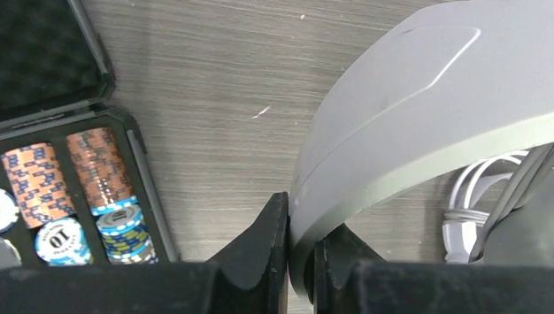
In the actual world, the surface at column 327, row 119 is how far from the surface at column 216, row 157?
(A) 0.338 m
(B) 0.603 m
A
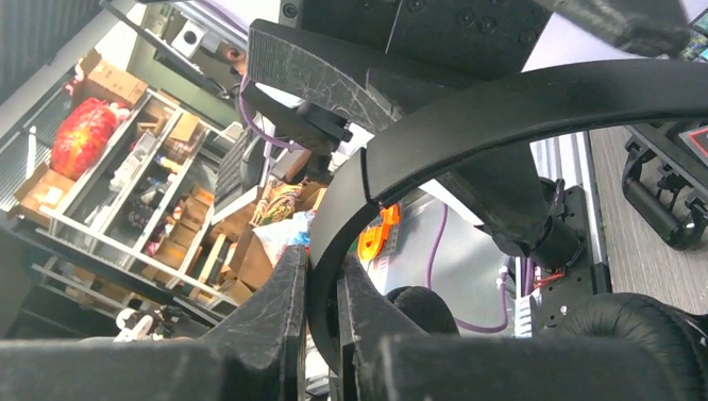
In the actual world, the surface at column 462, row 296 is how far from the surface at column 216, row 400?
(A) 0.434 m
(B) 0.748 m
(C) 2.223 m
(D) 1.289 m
B
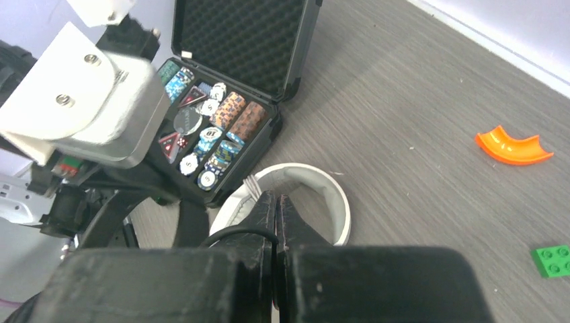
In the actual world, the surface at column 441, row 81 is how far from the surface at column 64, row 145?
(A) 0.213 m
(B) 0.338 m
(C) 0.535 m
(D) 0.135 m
C
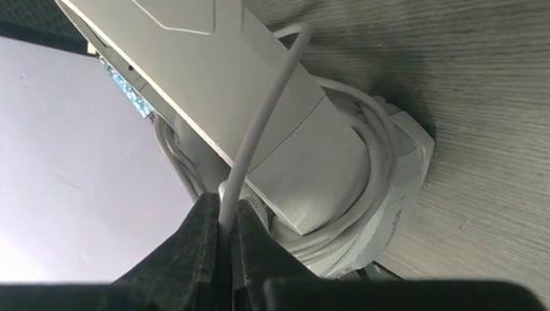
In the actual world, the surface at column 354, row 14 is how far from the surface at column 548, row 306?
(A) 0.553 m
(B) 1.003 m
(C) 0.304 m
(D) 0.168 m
D
